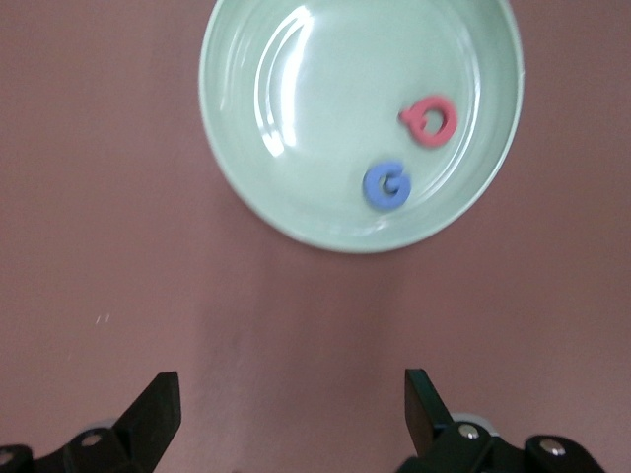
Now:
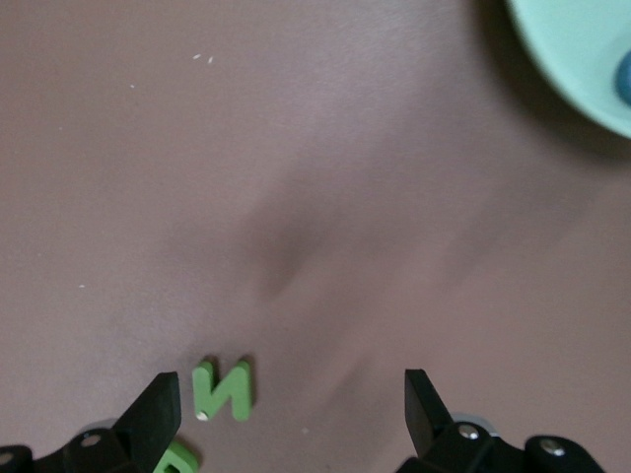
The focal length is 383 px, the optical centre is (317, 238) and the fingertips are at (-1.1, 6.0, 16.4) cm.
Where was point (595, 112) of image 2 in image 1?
[348, 246]
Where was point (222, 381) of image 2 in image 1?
out of view
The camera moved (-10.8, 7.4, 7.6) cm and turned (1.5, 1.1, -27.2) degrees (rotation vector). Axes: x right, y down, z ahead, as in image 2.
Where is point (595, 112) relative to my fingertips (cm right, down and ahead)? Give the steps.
Same point in image 1: (348, 246)
Lens distortion: small
Corrected for the turn = (348, 246) rotated by (-1.5, -1.1, 27.2) degrees = (332, 267)
Disparity in x = 332 − 595 = -263 px
Pixels from centre = 332 − 317 = 15 px
Depth = (focal length × move right − pixels from centre × move ahead) ÷ disparity = (383 × (-10.8) − 15 × 7.6) ÷ (-263) = (-4136.4 − 114) ÷ (-263) = -4250.4 ÷ (-263) = 16.2 cm
Right of the camera ≈ 11.9 cm
Down from the camera ≈ -5.4 cm
Offset = (right, down, depth) − fingertips = (11.9, -5.4, 16.2) − (-1.1, 6.0, 16.4) = (13.0, -11.4, -0.2) cm
Between the fingers? no
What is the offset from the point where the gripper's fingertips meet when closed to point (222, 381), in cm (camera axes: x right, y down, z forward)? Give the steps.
Same point in image 1: out of view, so can't triangulate
Depth by eye ≈ 20.7 cm
Right of the camera = (x − centre x) × depth ÷ focal length = (222 − 317) × 20.7 ÷ 383 = -5.1 cm
Down from the camera = (y − centre y) × depth ÷ focal length = (381 − 238) × 20.7 ÷ 383 = 7.7 cm
Offset = (right, down, depth) − fingertips = (-5.1, 7.7, 20.7) − (-1.1, 6.0, 16.4) = (-4.0, 1.7, 4.3) cm
Between the fingers? no
